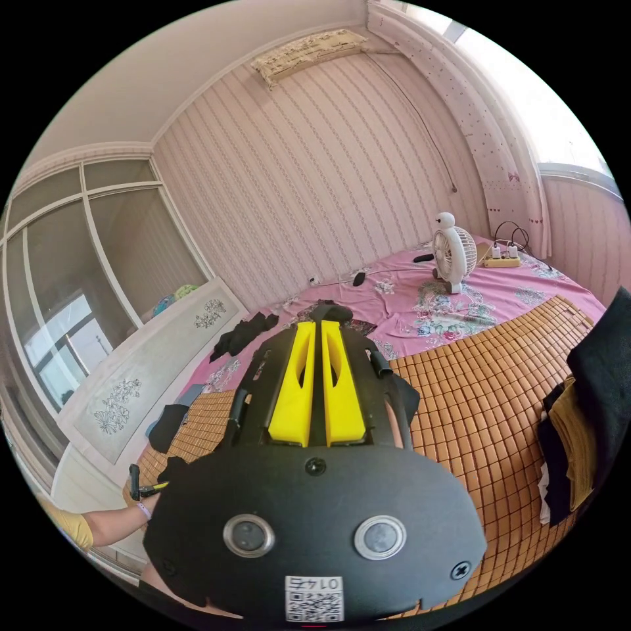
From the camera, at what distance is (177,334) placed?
1125 mm

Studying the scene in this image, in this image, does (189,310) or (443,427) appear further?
(189,310)

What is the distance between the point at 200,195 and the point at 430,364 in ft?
6.852

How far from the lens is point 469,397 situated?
0.301 m

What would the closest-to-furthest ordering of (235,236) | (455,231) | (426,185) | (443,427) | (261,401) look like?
1. (261,401)
2. (443,427)
3. (455,231)
4. (426,185)
5. (235,236)

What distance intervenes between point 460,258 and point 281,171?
138.7 centimetres

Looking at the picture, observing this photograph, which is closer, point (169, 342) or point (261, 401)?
point (261, 401)

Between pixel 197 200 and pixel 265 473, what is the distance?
6.799ft

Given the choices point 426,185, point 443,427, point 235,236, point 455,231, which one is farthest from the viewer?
point 235,236

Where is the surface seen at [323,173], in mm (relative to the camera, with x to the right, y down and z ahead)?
(50, -1110, 1126)

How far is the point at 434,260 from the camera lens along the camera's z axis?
3.036 ft

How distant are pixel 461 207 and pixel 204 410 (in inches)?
85.88

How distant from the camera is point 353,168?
1.072 metres

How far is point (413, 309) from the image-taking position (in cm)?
67.5

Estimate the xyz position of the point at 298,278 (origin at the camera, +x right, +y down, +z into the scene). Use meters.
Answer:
(-0.163, -0.376, 1.599)

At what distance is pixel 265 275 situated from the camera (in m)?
1.630

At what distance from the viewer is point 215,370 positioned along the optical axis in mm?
1083

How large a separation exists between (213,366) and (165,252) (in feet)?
4.913

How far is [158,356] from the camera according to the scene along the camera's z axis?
3.099ft

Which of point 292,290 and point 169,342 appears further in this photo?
point 292,290

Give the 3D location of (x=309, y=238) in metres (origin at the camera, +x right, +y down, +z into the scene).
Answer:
(-0.064, -0.670, 1.407)

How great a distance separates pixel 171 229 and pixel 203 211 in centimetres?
45.0

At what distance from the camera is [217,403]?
29.40 inches
